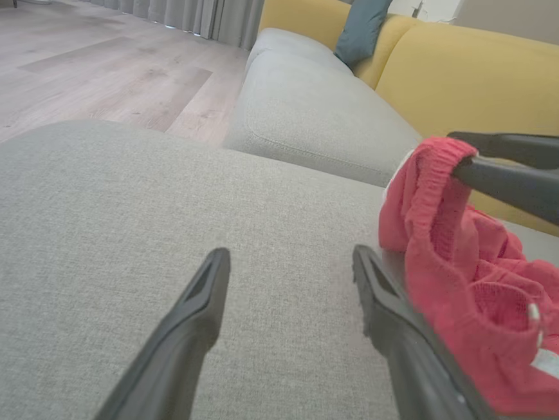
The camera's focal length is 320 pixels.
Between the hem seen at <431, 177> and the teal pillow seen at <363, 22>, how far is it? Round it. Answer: Close to 6 feet.
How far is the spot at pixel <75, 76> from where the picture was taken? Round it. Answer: About 5 feet from the camera.
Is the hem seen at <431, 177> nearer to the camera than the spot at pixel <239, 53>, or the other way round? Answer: the hem seen at <431, 177>
